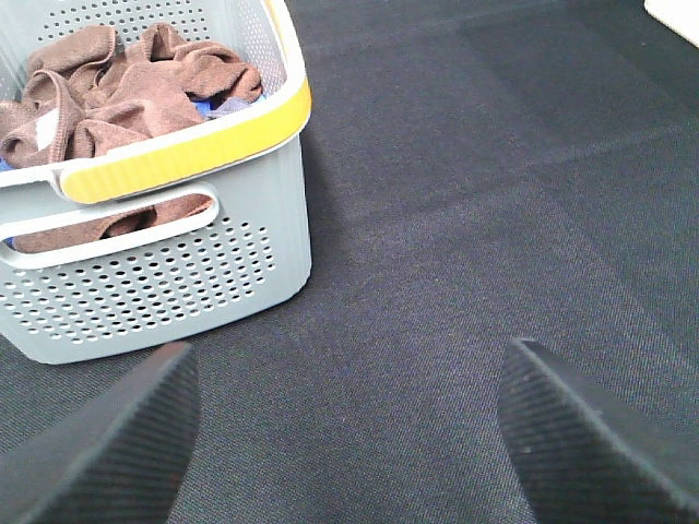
Operator: Tool tip moves 500 millimetres along its heading. Still short of the basket at x=178, y=278 afterwards?
Robot: nope
Operator: Tool tip moves 100 millimetres along its heading. Still short of the towel at x=115, y=115 afterwards?
Robot: yep
Operator: Could you tell me how far to the left or right the basket at x=178, y=278 is from the fingers? Measure in millimetres. Use signs: + is right.
Robot: -108
